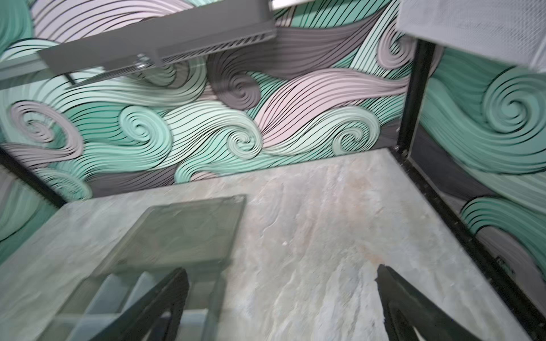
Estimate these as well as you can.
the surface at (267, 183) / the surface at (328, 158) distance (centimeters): 20
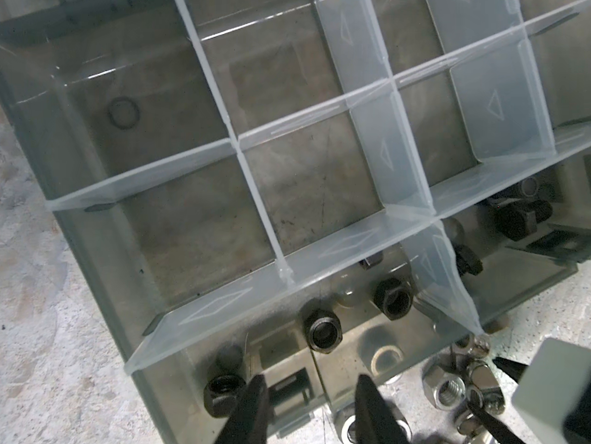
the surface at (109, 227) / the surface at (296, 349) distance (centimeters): 12
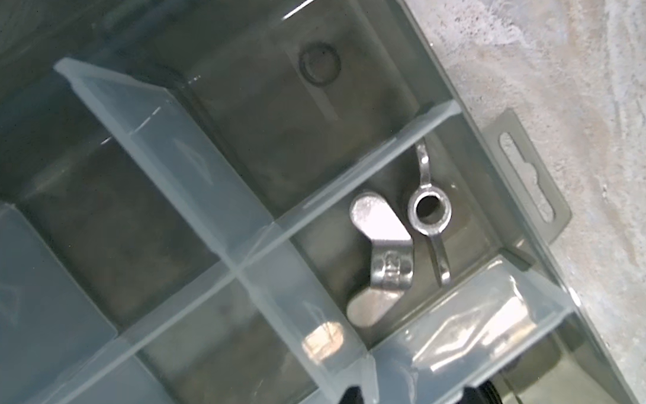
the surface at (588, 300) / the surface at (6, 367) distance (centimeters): 21
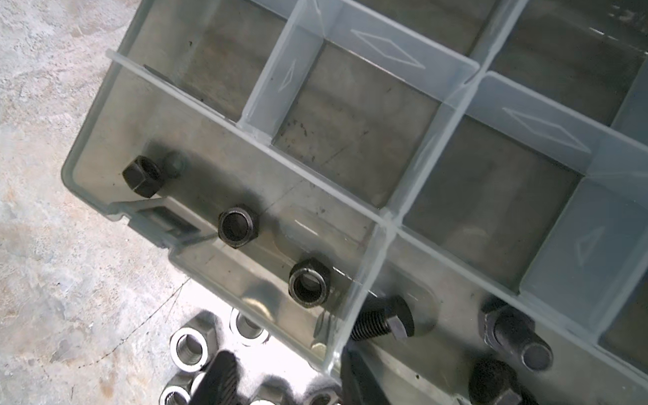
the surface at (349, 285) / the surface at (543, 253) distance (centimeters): 9
